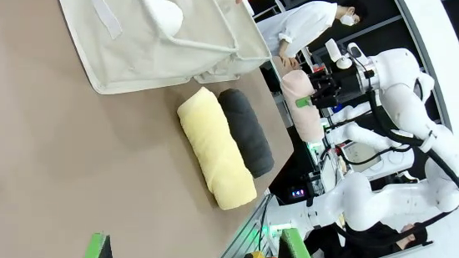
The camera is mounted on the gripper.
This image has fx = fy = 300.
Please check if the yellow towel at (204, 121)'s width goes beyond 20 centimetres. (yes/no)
no
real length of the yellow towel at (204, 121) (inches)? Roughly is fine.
~8 inches
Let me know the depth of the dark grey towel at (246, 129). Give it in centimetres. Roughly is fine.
~66 centimetres
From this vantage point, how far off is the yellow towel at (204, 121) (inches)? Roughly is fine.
~21 inches
